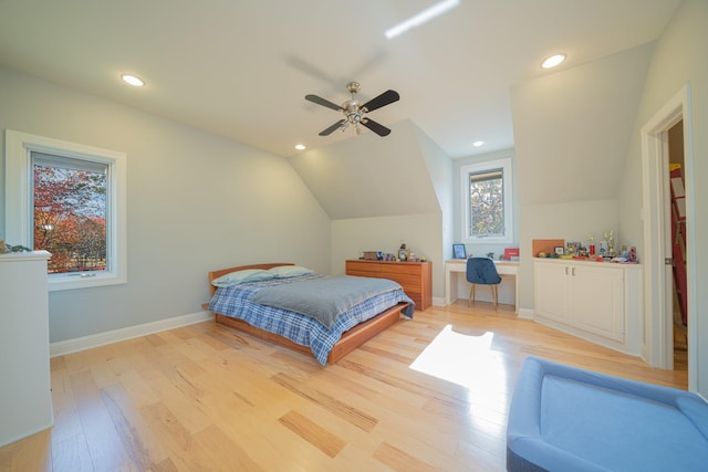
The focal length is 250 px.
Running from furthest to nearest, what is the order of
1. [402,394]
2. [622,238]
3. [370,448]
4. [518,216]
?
[518,216]
[622,238]
[402,394]
[370,448]

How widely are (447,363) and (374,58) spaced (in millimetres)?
2774

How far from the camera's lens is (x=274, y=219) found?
449 cm

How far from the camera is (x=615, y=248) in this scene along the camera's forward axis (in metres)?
3.05

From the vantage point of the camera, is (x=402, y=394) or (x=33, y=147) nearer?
(x=402, y=394)

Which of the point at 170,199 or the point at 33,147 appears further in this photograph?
the point at 170,199

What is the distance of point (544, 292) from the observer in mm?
3283

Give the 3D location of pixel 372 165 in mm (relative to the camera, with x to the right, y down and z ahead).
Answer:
(297, -1151, 4043)

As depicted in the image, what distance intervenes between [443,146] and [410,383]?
354 cm

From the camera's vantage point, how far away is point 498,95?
2.67 meters

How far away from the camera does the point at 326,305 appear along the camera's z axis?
2375 mm

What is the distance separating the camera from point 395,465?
125 cm

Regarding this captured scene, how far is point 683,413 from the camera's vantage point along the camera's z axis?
40.8 inches

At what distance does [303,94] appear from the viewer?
2.64 meters

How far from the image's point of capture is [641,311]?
238 centimetres

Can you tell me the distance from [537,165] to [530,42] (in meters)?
1.65

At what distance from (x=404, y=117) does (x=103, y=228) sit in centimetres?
381

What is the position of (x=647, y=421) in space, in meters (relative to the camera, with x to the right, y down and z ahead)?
(1.20, 0.76, 1.02)

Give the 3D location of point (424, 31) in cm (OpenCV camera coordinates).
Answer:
(53, -154, 187)

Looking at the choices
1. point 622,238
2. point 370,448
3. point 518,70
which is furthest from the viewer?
point 622,238

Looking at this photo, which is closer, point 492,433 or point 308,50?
point 492,433

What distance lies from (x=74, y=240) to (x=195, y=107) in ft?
6.41

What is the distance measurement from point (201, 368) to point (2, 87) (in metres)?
3.09
